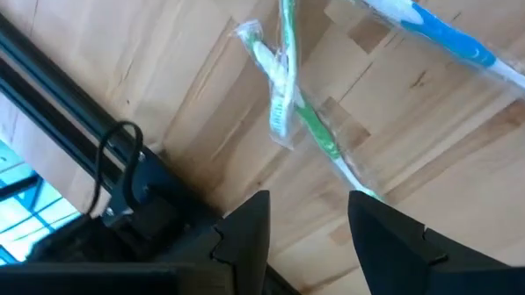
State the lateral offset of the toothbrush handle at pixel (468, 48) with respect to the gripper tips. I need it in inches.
Roughly 4.0 in to the right for the toothbrush handle at pixel (468, 48).
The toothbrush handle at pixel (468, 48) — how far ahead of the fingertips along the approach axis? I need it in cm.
Looks like 8.7 cm.
